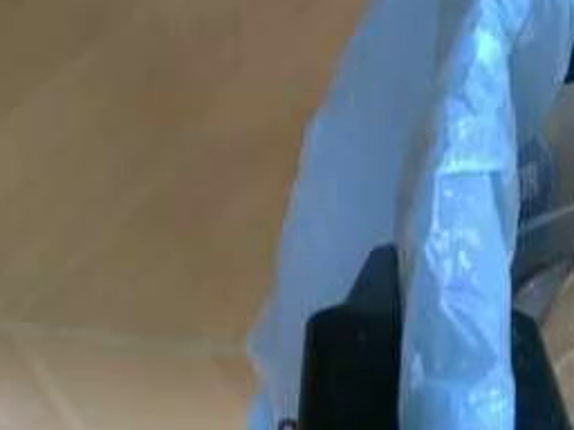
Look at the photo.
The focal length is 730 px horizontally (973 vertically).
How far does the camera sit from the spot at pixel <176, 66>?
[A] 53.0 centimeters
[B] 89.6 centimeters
[B]
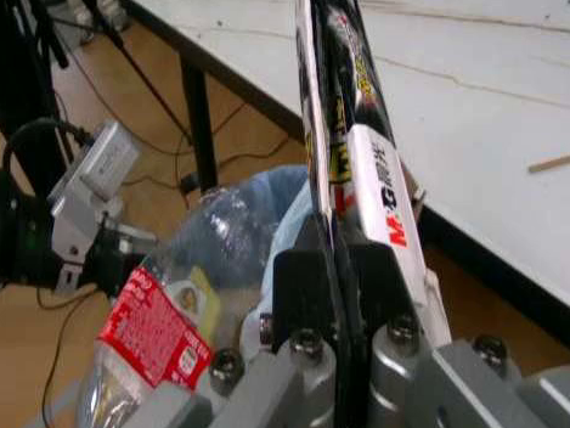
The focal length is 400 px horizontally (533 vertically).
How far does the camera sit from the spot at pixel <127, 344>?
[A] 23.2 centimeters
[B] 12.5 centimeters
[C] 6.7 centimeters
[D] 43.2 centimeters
[A]
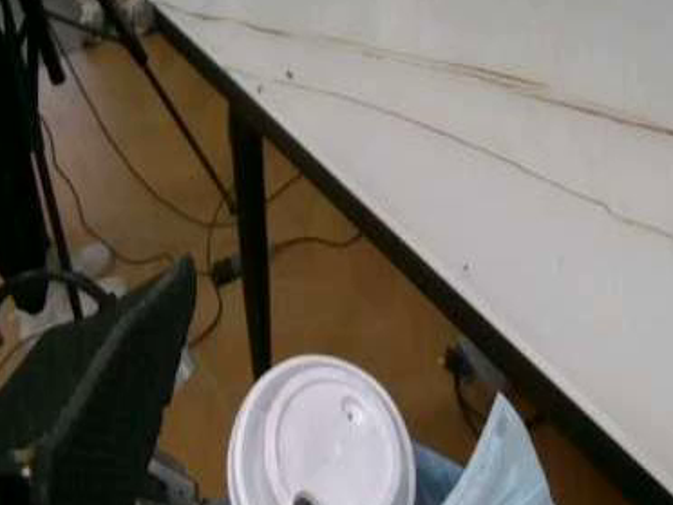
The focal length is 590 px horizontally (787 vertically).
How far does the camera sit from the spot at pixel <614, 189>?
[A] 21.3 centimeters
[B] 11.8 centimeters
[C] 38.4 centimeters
[C]
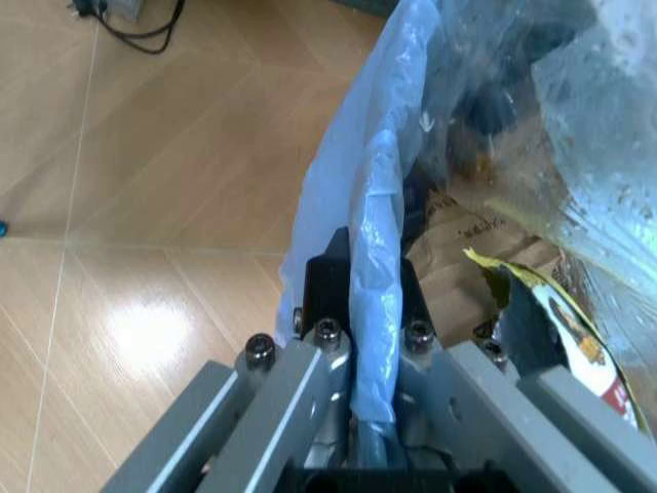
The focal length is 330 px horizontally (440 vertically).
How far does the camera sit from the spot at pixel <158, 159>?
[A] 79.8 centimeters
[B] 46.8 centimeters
[A]
